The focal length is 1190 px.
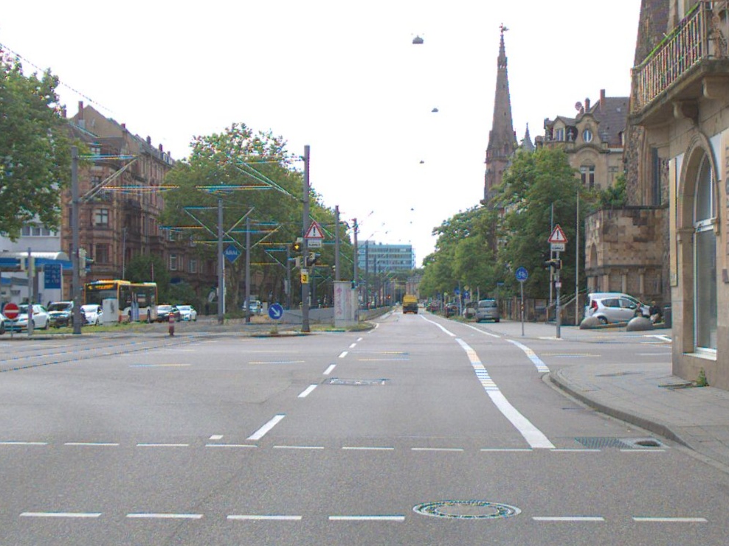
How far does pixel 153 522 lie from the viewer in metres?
7.96

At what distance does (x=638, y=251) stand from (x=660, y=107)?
2054 inches

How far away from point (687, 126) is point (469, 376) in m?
6.61

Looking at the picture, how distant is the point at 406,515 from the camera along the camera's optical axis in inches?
319

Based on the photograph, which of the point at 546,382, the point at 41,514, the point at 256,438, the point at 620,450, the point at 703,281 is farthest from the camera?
the point at 546,382

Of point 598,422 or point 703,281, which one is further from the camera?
point 703,281

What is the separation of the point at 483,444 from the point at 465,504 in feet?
12.2

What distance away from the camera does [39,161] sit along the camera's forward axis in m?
74.9

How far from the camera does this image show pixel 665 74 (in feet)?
66.0

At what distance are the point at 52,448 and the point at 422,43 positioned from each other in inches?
1067

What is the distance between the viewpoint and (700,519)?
26.1ft

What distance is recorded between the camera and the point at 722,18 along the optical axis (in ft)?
59.4

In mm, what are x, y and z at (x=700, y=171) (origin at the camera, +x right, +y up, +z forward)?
(5858, 1690, 20493)

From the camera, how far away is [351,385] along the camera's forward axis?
71.3 ft

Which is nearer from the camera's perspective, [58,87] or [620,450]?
[620,450]

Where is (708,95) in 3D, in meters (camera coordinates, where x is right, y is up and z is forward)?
(5.19, 2.56, 17.73)

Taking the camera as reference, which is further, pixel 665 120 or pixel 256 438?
pixel 665 120

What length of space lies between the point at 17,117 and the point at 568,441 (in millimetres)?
69874

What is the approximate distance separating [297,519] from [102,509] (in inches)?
55.0

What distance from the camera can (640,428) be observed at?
563 inches

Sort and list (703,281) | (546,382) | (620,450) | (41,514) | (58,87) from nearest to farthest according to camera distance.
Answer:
(41,514) < (620,450) < (703,281) < (546,382) < (58,87)

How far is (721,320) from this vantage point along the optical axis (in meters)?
18.3

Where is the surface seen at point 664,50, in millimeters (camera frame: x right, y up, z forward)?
(5132, 3637, 20170)
